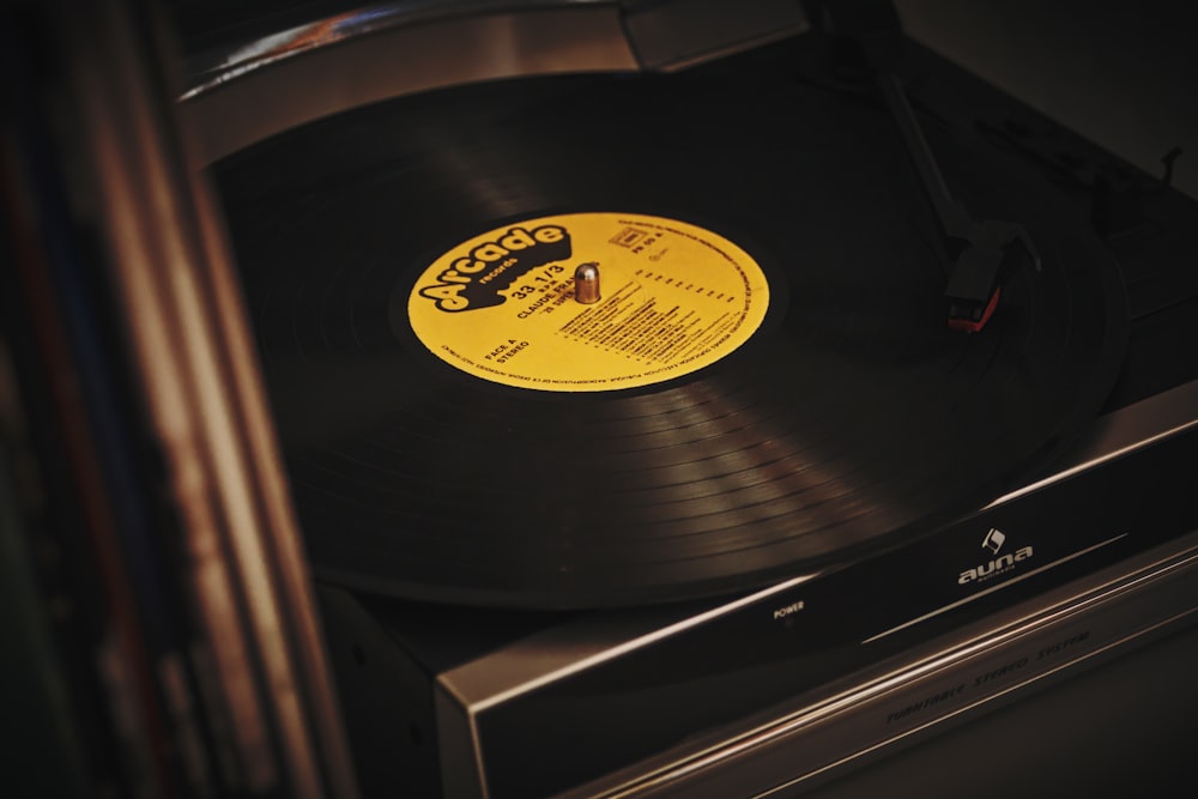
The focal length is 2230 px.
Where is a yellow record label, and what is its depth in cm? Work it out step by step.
Location: (601, 336)
Endpoints: (407, 310), (767, 292)
Span in the image = √((767 − 407)² + (310 − 292)²) = 360 px
True span ≈ 10.3 cm
Distance from the camera = focal length × true span ÷ span in the image = 2230 × 10.3 ÷ 360 = 63.8 cm
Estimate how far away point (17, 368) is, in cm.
35.8
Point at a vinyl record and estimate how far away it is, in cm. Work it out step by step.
Location: (625, 421)
Endpoints: (259, 334), (1121, 342)
Span in the image = √((1121 − 259)² + (342 − 334)²) = 862 px
True span ≈ 23.4 cm
Distance from the camera = focal length × true span ÷ span in the image = 2230 × 23.4 ÷ 862 = 60.5 cm
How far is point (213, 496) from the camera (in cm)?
36.7
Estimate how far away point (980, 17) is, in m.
0.810
